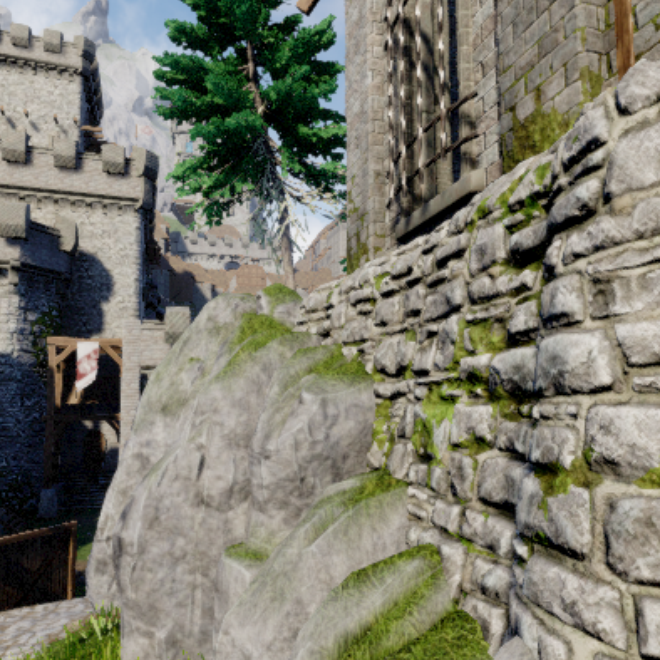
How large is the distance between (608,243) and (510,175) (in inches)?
74.5

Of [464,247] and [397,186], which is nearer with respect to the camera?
[464,247]

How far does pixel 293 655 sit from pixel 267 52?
13569mm

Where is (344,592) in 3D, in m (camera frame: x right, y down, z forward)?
(0.10, 1.93, 3.83)

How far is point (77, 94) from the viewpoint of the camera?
161 ft

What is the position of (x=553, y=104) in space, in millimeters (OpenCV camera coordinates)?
(1725, -1731, 4313)

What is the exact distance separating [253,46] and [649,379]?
14.8 m

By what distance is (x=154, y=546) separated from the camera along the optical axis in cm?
597

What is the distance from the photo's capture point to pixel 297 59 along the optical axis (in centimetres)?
1384

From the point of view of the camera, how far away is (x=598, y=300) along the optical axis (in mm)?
2775

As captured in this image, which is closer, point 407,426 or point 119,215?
point 407,426

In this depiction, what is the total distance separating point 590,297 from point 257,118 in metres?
12.1

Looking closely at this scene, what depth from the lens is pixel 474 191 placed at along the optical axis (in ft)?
18.0

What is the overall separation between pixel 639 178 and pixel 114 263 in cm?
3746

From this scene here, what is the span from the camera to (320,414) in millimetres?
5639

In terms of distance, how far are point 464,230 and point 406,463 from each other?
2204 mm

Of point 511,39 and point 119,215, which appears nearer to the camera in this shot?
point 511,39

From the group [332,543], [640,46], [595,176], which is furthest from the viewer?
[332,543]

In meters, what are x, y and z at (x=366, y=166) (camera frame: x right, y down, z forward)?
(0.51, -2.34, 7.93)

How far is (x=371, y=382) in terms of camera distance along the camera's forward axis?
6172 mm

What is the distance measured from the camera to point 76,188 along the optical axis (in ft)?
118

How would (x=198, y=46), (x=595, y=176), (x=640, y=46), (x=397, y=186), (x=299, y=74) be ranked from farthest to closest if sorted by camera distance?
(x=198, y=46) > (x=299, y=74) > (x=397, y=186) > (x=640, y=46) > (x=595, y=176)

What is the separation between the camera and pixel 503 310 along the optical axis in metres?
3.99
